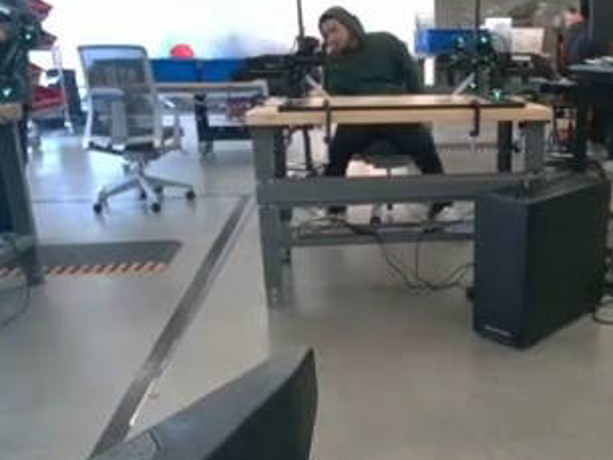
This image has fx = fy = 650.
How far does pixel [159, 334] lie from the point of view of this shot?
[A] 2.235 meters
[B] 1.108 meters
A
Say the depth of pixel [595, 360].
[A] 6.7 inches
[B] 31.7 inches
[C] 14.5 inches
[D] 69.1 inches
D
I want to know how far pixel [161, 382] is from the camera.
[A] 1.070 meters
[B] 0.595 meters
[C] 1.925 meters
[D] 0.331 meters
C
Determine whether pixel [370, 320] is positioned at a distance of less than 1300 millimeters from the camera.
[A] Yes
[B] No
B
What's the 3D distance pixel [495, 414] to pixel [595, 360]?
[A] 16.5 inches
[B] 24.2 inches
A
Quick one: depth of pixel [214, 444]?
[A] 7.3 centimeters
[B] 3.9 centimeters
A
